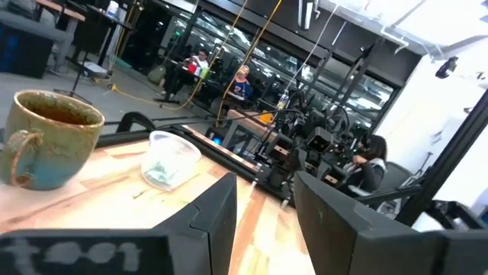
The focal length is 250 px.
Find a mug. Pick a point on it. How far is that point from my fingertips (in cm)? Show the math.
Where the fingertips would meet: pixel (268, 182), depth ≈ 11.0 cm
Mug: pixel (55, 124), depth ≈ 28.7 cm
Forward = object depth − fingertip depth = 28.7 − 11.0 = 17.7 cm
Right of the fingertips ≈ -23.4 cm
Down from the fingertips ≈ -3.6 cm
Distance = √(forward² + right² + down²) = √(17.7² + (-23.4)² + (-3.6)²) = 29.6 cm
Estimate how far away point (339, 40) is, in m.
4.32
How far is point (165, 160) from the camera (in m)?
0.46
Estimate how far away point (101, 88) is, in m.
3.62
